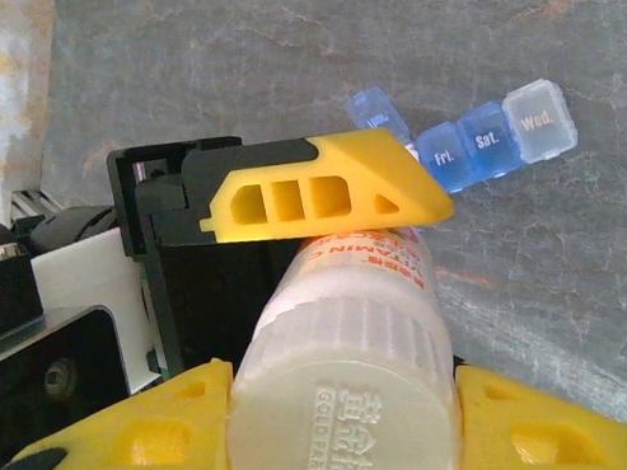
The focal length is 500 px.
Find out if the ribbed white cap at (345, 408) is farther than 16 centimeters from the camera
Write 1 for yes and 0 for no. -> 0
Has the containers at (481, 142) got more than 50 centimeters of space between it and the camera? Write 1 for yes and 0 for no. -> 0
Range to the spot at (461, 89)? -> 29.7 centimeters, roughly.
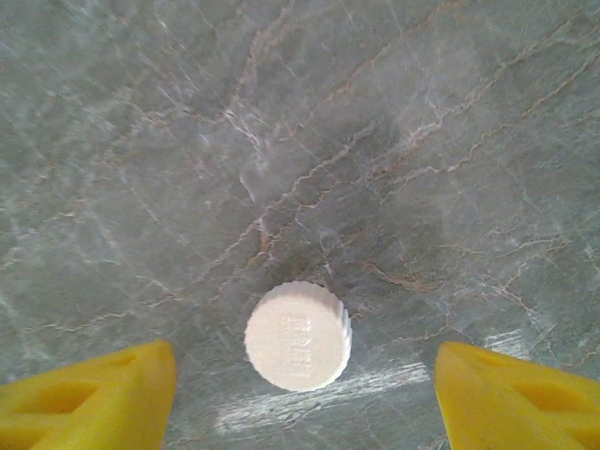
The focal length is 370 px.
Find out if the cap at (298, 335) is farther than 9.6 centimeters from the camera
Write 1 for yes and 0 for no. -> 1
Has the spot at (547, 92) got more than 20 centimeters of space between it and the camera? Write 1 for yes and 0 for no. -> 0
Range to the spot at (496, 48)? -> 12.4 centimeters, roughly.
